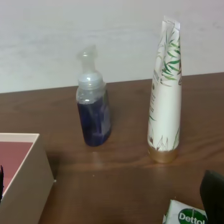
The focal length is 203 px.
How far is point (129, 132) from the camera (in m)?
0.397
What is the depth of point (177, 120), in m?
0.283
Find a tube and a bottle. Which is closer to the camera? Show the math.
Tube: at (165, 93), depth ≈ 26.1 cm
Bottle: at (93, 106), depth ≈ 33.1 cm
Compare the depths: 26.1 < 33.1
Answer: tube
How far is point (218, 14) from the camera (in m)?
0.502
